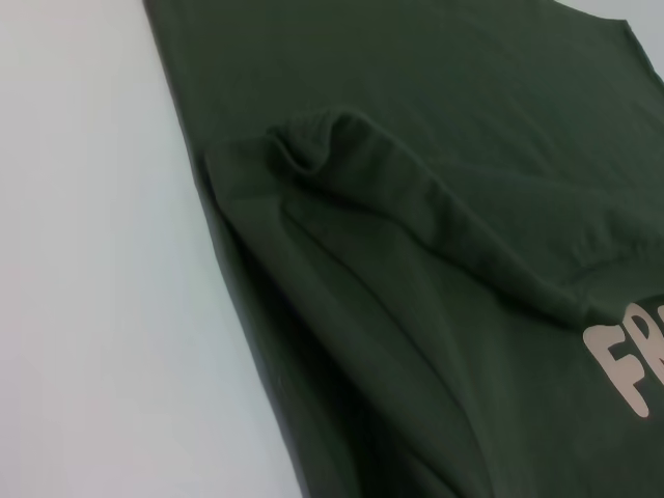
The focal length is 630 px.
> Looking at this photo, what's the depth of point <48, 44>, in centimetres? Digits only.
25.4
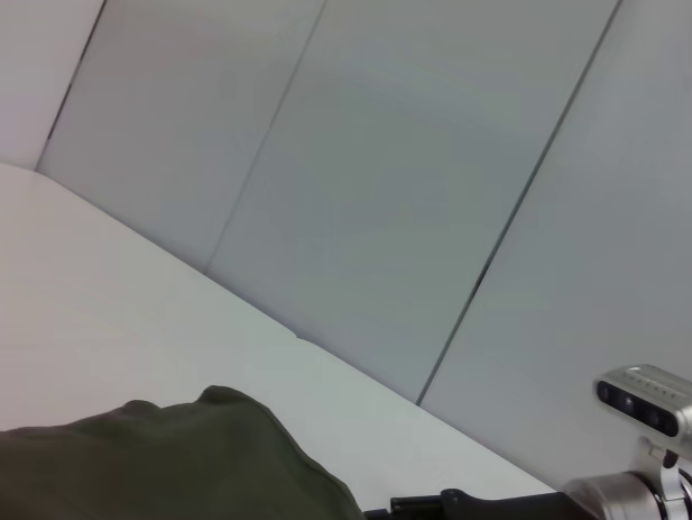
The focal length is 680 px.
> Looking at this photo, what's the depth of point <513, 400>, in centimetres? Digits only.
83.7
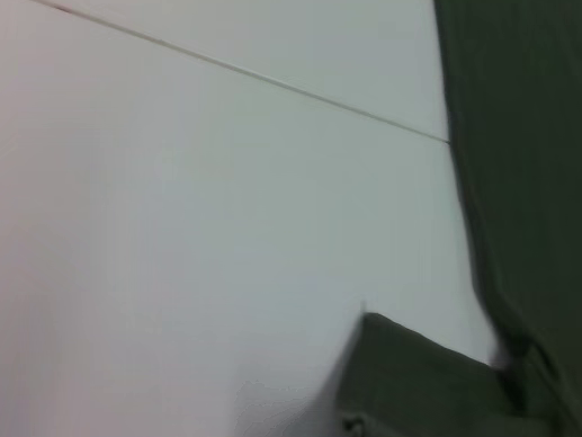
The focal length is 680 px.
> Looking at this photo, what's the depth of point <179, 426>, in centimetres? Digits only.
25.6
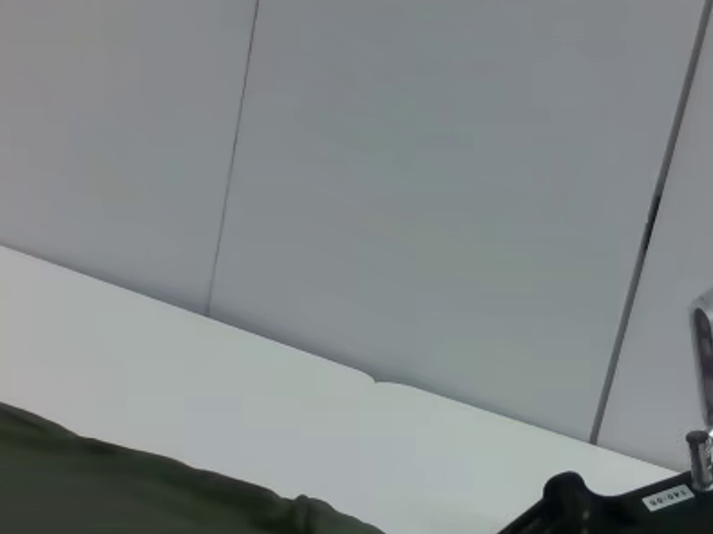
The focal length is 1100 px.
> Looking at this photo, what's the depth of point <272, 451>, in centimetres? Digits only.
72.8
